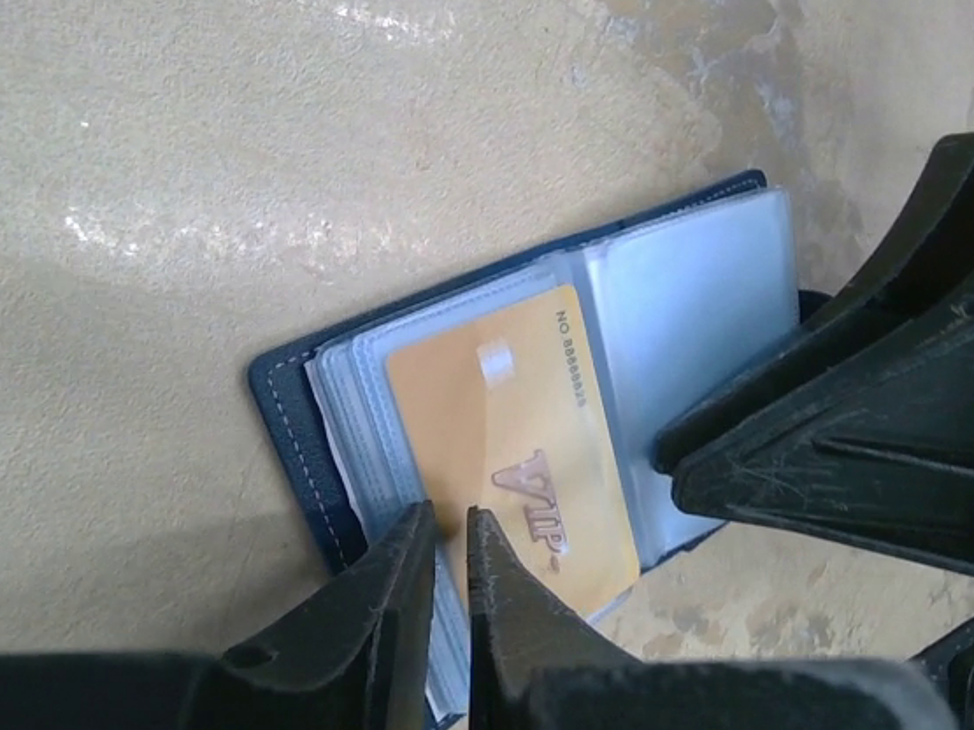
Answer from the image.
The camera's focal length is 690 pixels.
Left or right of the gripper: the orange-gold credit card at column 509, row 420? Right.
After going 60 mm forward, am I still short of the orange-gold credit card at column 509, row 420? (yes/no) No.
